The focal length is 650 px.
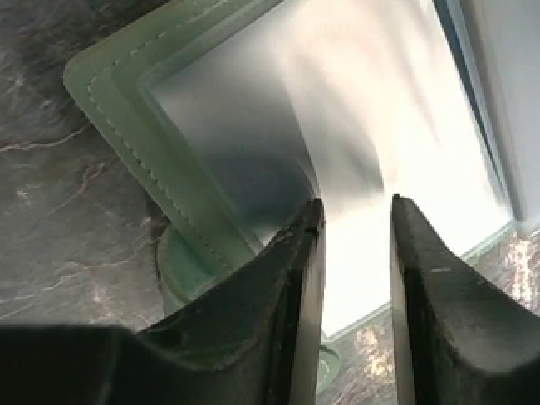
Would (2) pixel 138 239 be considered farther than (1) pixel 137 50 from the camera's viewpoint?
Yes

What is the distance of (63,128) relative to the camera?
13.0 cm

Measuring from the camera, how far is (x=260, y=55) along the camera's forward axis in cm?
13.0

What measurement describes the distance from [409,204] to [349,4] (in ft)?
0.146

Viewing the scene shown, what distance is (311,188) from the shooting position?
150mm

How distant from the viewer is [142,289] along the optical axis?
0.510ft

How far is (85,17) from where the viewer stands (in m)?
0.120

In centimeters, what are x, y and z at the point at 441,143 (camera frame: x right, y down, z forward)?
(4.1, -1.4, 15.3)

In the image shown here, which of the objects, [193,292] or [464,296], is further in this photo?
[193,292]

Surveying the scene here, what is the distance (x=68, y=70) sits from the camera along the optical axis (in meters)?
0.124

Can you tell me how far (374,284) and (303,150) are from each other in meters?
0.050

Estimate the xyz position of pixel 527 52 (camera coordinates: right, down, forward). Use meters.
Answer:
(0.059, -0.034, 0.140)

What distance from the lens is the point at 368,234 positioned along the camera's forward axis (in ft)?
0.537

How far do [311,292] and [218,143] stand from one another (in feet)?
0.138

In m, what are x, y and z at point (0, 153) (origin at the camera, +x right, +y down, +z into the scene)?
(-0.050, -0.010, 0.129)

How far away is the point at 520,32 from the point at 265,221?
7.2 cm

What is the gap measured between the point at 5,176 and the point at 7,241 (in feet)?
0.048

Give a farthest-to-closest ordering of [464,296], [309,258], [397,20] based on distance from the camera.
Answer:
[397,20], [309,258], [464,296]

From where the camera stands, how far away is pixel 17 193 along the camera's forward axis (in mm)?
134

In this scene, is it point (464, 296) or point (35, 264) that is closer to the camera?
point (464, 296)

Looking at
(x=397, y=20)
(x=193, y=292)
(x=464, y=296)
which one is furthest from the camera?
(x=193, y=292)

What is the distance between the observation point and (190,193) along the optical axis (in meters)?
0.143

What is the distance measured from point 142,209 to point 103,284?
0.020 metres
